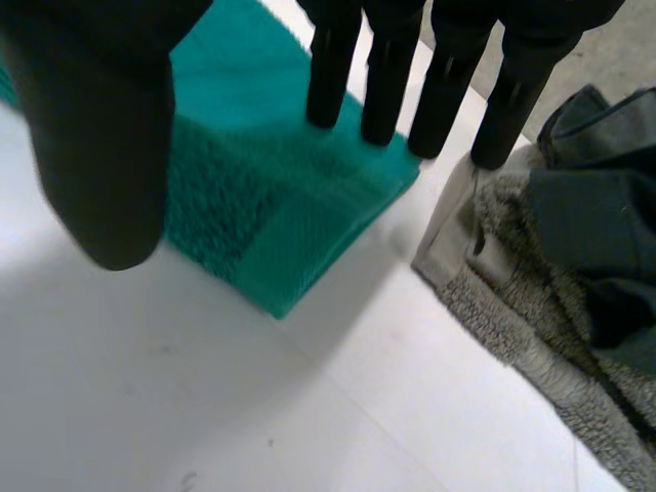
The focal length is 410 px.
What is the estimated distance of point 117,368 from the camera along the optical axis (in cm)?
10.4

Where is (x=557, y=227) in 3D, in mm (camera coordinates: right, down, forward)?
(103, -7, 177)

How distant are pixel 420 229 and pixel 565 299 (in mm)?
80

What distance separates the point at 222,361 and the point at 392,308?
8.3cm

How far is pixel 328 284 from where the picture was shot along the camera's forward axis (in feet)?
0.54

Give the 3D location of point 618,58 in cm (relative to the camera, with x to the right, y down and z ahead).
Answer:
(35.6, -22.2, 48.4)

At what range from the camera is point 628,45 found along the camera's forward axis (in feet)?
1.56

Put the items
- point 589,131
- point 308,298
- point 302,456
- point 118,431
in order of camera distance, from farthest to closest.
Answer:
point 589,131, point 308,298, point 302,456, point 118,431

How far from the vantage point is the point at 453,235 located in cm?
21.6

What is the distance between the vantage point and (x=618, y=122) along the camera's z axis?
0.19m

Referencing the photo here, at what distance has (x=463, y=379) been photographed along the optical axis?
0.17 meters

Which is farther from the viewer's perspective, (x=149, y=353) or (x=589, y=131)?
(x=589, y=131)

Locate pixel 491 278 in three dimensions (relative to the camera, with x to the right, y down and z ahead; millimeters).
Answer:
(83, 18, 200)

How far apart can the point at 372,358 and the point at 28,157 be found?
0.14 meters

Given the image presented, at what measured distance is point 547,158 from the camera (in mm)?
255

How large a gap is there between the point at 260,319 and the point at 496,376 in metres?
0.12

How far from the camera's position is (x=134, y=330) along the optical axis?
11.2cm

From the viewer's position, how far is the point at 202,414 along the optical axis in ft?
0.36

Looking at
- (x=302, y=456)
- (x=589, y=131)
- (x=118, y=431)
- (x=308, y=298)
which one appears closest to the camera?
(x=118, y=431)

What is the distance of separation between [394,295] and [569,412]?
0.10m

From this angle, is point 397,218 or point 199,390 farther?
point 397,218

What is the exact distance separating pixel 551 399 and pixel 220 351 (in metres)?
0.17
